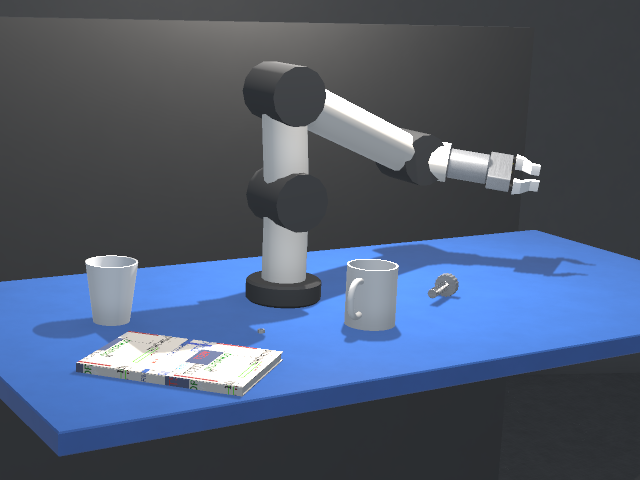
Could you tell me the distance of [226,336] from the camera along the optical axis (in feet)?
5.75

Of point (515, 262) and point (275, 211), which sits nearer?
point (275, 211)

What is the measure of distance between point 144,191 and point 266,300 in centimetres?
39.5

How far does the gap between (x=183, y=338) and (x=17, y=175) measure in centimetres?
53.5

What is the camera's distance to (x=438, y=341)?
1774mm

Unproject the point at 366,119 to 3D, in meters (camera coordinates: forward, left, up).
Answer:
(2.031, -0.078, 0.203)

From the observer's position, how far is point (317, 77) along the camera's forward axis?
1.86 meters

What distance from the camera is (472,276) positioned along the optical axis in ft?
7.13

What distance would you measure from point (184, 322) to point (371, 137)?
18.88 inches

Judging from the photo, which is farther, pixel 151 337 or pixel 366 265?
pixel 366 265

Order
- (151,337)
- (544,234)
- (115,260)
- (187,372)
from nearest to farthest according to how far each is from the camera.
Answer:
(187,372), (151,337), (115,260), (544,234)

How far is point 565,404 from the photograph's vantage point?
4.30 m

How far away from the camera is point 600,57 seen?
4.38m

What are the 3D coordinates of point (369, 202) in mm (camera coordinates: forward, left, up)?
(2445, -100, 76)

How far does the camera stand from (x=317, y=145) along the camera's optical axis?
2.35 metres

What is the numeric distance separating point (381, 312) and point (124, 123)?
0.62 m

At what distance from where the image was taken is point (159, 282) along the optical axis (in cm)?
203.7

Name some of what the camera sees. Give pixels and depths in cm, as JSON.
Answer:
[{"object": "bolt", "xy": [444, 286], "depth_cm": 199.9}, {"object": "mug", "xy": [371, 294], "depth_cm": 180.0}]
